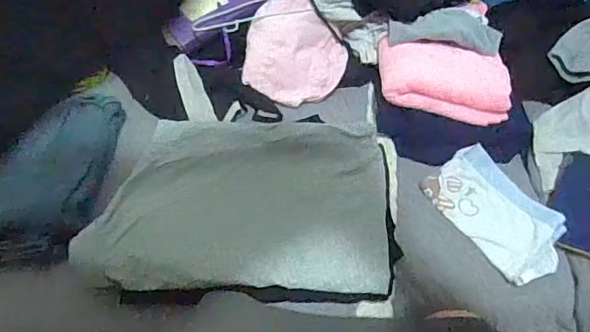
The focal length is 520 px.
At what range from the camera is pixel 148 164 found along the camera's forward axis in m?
0.67

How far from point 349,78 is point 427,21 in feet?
0.47

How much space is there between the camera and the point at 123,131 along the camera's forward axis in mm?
749

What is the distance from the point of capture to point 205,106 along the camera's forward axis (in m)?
0.76

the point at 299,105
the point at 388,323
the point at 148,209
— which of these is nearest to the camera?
the point at 388,323

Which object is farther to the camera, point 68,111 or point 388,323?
point 68,111

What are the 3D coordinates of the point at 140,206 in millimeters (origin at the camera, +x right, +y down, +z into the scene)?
(-189, 49, 633)

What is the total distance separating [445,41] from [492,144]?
176 millimetres

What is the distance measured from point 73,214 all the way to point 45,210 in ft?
0.12

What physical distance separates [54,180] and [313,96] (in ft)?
1.26

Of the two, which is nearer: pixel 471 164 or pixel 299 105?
pixel 471 164

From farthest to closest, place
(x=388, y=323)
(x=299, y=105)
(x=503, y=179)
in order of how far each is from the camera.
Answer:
1. (x=299, y=105)
2. (x=503, y=179)
3. (x=388, y=323)

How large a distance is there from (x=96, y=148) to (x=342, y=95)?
14.60 inches

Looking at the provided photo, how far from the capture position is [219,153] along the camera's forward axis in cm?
68.1

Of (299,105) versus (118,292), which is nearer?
(118,292)

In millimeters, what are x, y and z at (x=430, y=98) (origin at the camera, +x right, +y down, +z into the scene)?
(186, -94, 710)

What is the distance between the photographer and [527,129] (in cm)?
76.7

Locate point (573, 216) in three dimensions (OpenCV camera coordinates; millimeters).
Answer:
(365, 64, 694)

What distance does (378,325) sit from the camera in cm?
55.7

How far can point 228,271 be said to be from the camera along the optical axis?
59.8 centimetres

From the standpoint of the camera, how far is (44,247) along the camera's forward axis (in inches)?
24.30

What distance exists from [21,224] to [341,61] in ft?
1.66

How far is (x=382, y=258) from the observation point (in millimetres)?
593
